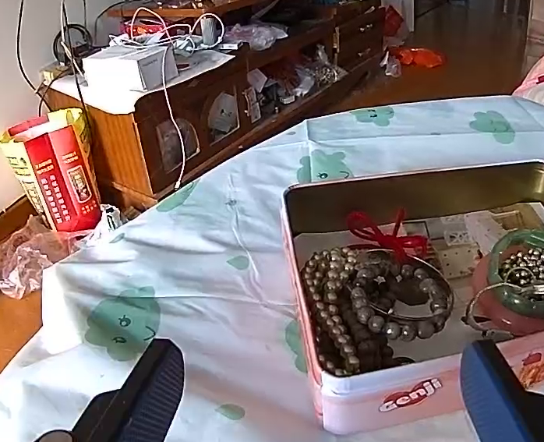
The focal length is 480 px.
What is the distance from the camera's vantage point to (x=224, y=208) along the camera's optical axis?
356mm

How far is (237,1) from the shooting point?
4.296 feet

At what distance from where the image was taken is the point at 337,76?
1853 millimetres

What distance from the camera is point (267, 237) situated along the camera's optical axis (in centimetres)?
32.9

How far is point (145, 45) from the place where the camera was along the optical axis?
1206 millimetres

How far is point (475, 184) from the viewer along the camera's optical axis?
316 millimetres

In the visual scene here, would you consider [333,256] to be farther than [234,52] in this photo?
No

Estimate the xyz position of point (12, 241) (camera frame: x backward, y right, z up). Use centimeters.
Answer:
(-118.9, -72.0, -5.5)

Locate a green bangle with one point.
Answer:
(537, 276)

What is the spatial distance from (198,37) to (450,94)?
121.9cm

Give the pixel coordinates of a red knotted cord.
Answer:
(390, 240)

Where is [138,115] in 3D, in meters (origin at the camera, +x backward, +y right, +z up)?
(-1.150, -0.337, 0.261)

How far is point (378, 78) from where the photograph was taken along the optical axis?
214.9cm

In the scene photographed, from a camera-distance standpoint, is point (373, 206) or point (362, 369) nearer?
point (362, 369)

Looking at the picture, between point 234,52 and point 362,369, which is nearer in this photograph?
point 362,369

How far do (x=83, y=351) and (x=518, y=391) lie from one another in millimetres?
220

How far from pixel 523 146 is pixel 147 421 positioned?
0.41 m

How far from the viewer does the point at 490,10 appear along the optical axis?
3.47 m

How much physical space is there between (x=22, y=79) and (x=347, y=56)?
1.27 m
